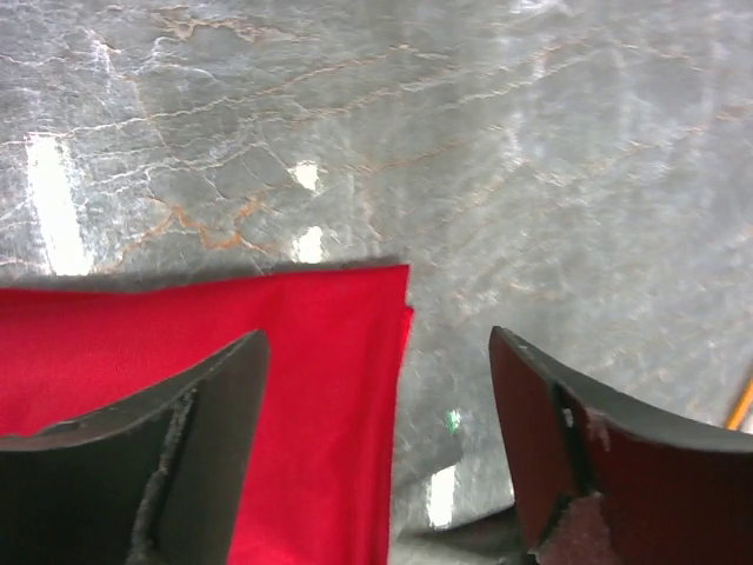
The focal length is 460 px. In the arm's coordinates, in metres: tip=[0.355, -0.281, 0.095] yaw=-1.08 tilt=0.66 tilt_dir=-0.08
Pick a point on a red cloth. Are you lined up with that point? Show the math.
Red cloth: pixel (79, 350)
Where the gripper would land if it went straight down: (313, 271)
Gap right in the picture ≈ -0.101 m
Gap up in the picture ≈ -0.021 m
Picture right, in the arm's axes = (cos(yaw), sin(yaw)) = (cos(-1.08), sin(-1.08)) = (0.471, -0.882)
Picture up, in the arm's axes = (-sin(yaw), cos(yaw)) = (0.882, 0.471)
Move = gap right × picture right + gap up × picture up = -0.101 × (0.471, -0.882) + (-0.021) × (0.882, 0.471) = (-0.066, 0.079) m
New position = tip + move = (0.355, -0.281) + (-0.066, 0.079) = (0.289, -0.202) m
Length of the move = √((-0.066)² + 0.079²) = 0.103 m
Lined up (within 0.02 m)? 0.103 ≥ 0.02, so no
